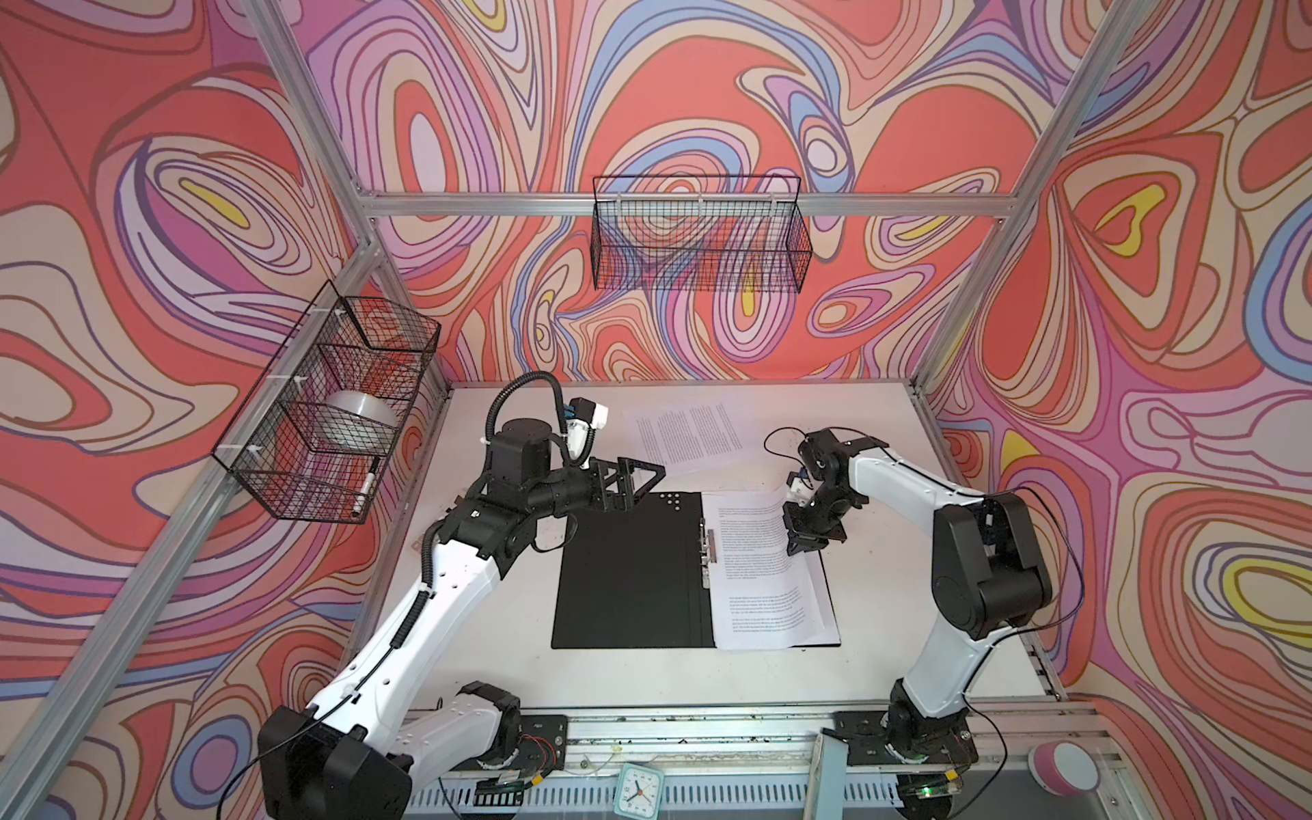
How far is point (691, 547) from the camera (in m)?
0.956
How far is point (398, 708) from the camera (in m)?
0.424
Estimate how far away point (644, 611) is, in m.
0.876
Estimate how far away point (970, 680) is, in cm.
59.1
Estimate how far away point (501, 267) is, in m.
1.035
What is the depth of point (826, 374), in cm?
127.0
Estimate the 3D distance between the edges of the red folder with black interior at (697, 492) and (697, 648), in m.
0.302
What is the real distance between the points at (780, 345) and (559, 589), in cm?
74.7
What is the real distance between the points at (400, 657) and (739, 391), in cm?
99.1
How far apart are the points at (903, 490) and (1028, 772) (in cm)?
50.7
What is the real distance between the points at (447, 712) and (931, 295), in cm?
117.3
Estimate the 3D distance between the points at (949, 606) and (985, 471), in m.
0.645
